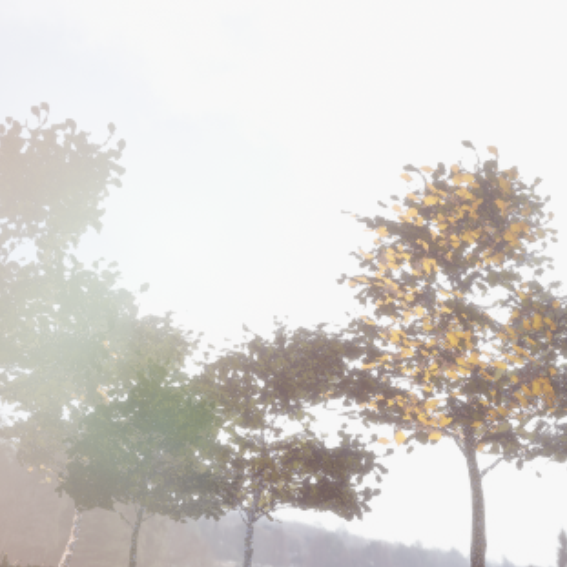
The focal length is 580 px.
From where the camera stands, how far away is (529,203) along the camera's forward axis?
48.8m

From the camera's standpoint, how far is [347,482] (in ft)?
130

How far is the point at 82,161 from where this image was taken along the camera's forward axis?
35.4 m

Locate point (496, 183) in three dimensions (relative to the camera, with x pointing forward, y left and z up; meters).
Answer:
(45.60, -14.80, 7.50)

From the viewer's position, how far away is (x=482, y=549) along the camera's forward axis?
43395 mm

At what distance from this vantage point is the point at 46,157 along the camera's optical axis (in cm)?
3428

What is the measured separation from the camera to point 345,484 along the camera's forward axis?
130 ft

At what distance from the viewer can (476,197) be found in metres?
47.7

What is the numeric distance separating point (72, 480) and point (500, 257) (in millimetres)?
35223

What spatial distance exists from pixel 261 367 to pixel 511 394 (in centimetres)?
1587

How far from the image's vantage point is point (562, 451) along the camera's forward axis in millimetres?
46513

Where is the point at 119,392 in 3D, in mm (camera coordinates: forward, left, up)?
(47597, 13980, -9031)

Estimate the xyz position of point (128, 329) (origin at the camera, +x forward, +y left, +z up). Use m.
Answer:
(40.50, 11.28, -3.18)

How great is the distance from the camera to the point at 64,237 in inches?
1600
